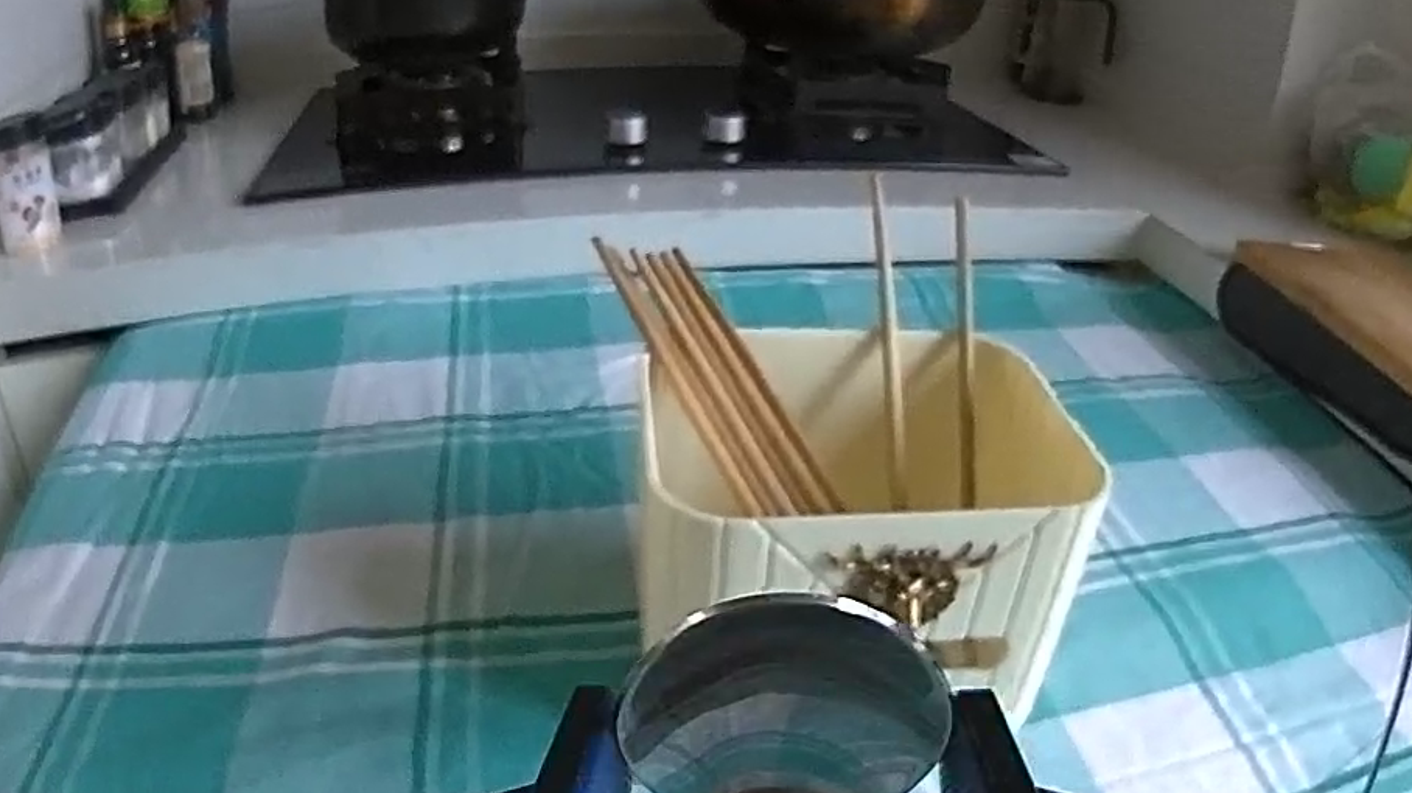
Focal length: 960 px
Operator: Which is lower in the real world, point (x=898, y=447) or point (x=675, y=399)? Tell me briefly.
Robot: It's point (x=898, y=447).
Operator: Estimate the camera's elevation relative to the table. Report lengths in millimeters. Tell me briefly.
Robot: It's 305 mm up.
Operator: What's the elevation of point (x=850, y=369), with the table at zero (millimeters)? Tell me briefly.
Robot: Its height is 107 mm.
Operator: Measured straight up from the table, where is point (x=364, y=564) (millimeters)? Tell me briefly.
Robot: It's 0 mm up.
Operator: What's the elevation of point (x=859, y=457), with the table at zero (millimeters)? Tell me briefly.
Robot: Its height is 77 mm.
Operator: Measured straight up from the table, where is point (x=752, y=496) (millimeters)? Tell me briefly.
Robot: Its height is 79 mm.
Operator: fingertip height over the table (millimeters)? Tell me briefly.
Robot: The tips are 202 mm up.
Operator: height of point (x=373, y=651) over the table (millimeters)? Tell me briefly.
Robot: It's 0 mm up.
